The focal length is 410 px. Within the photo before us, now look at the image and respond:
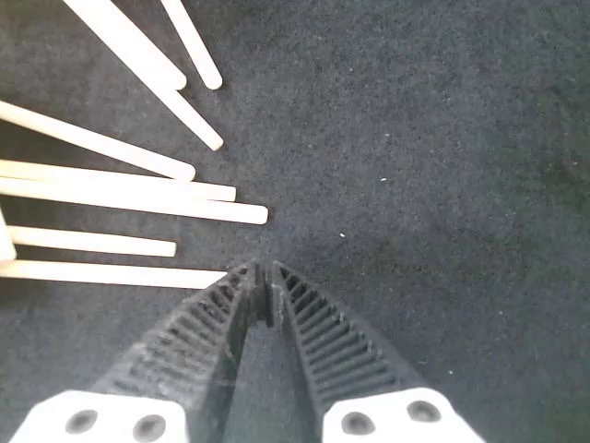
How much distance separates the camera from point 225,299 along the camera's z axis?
0.113 metres

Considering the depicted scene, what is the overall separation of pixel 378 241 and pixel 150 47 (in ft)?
0.332

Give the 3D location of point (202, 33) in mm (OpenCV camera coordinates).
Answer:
(-35, -64, 143)

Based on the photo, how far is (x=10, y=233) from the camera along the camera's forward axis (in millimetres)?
136

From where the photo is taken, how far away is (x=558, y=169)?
139mm

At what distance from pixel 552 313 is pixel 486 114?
0.227ft

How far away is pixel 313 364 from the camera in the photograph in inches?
3.60

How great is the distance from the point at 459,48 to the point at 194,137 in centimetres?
9.4

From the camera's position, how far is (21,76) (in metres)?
0.142

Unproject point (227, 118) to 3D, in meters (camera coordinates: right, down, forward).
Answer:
(-0.026, -0.035, 0.140)

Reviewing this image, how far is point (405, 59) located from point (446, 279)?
75 millimetres

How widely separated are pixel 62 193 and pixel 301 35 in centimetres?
9.6

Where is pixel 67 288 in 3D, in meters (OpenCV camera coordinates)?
(-0.078, 0.022, 0.136)

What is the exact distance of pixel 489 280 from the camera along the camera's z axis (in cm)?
13.8

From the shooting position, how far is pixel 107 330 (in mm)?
136

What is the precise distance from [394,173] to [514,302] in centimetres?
5.8

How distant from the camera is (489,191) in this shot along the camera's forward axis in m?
0.138

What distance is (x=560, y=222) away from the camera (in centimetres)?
13.8
